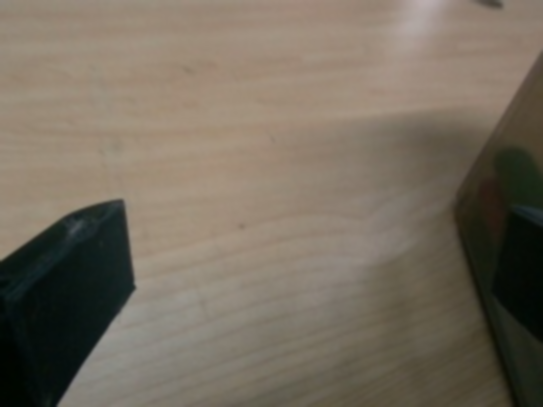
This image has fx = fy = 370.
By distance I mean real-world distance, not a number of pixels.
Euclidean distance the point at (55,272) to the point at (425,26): 42.1 cm
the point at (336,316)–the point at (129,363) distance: 8.6 cm
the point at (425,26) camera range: 38.0 cm
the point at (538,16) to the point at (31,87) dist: 55.0 cm
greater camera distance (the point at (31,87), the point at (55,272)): the point at (31,87)
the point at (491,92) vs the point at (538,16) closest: the point at (491,92)
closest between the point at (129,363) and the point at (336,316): the point at (129,363)
